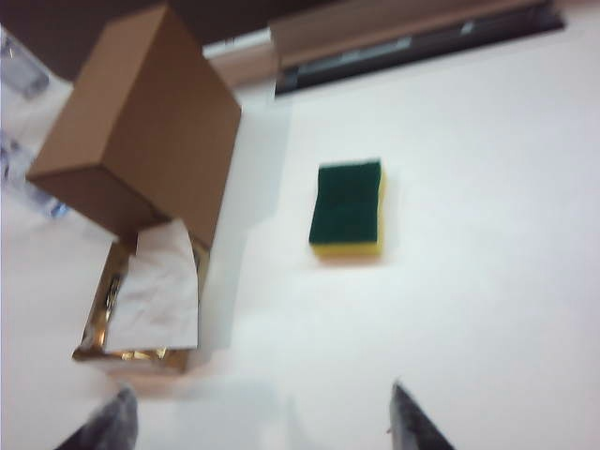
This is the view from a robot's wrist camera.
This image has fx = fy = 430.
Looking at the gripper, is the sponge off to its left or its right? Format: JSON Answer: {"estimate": "right"}
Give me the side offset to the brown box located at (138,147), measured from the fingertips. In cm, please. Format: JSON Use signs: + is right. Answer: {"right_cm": -15.7}
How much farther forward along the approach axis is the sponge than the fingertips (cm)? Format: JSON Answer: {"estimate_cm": 30.5}
